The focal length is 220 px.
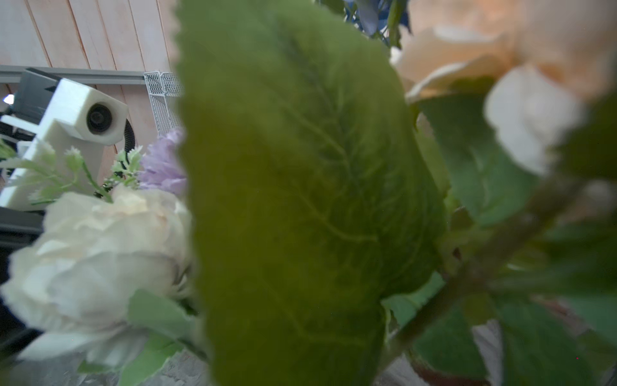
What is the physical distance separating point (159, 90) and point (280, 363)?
699mm

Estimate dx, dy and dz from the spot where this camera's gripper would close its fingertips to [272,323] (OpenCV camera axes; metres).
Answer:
(-0.004, -0.023, -0.047)

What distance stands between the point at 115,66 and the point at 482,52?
75.9cm

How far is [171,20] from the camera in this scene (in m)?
0.618

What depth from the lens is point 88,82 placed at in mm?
501

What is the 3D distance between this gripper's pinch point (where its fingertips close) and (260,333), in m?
0.053

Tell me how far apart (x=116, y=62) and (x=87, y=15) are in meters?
0.094

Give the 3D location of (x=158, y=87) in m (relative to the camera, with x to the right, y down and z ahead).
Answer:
(-0.360, -0.257, 0.577)

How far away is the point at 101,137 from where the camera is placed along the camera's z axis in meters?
0.148

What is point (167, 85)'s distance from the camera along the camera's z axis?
58.4 cm

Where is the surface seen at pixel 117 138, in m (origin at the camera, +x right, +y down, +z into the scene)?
(-0.128, -0.035, 0.157)

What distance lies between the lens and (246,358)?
4.5cm

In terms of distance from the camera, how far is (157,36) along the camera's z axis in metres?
0.604

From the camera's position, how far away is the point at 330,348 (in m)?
0.053

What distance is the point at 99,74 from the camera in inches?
20.19

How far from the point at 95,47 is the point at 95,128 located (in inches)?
22.90

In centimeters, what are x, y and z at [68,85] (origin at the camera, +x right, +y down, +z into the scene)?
(-13.5, -5.8, 12.9)

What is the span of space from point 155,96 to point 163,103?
0.081ft

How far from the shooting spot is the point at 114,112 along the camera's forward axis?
153 mm
